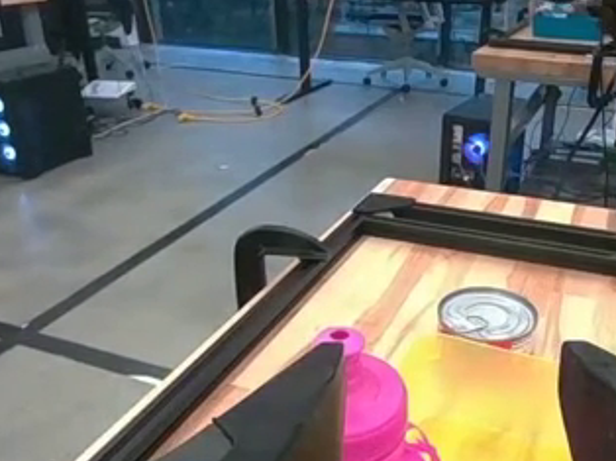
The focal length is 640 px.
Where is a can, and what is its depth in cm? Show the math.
Position in the image: (487, 316)
Endpoints: (439, 302), (534, 327)
Size in pixels = sqrt((534 - 439)**2 + (327 - 302)**2) = 98 px
Physical size ~ 8.5 cm
Distance from the camera = focal length * physical size / size in pixels = 640 * 8.5 / 98 = 55.5 cm
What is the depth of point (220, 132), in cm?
395.4
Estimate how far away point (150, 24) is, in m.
5.452
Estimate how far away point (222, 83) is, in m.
5.003
